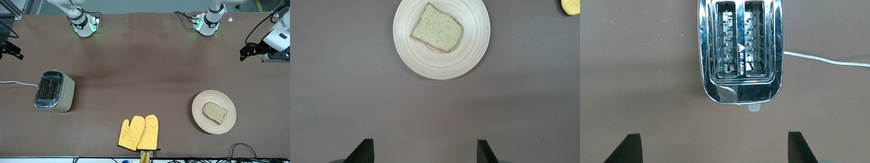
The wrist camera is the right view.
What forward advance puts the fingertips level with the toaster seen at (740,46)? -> 0.294 m
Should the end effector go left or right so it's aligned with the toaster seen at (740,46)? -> right
